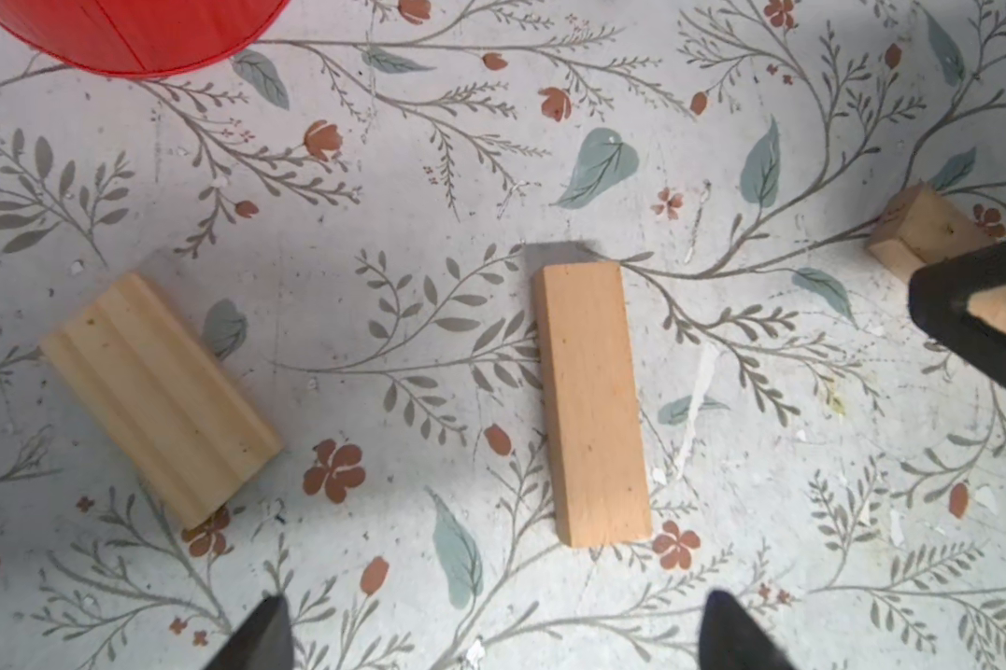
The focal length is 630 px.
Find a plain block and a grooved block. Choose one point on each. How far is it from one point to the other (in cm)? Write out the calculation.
Plain block: pixel (593, 404), depth ≈ 18.3 cm
Grooved block: pixel (161, 395), depth ≈ 16.4 cm
Difference across the image ≈ 11.5 cm
Depth difference = 18.3 - 16.4 = 1.9 cm
Distance = √(difference across the image² + depth difference²) = √(11.5² + 1.9²) = 11.7 cm
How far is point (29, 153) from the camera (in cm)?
18.3
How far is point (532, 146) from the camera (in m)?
0.209
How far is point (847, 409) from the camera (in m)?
0.211
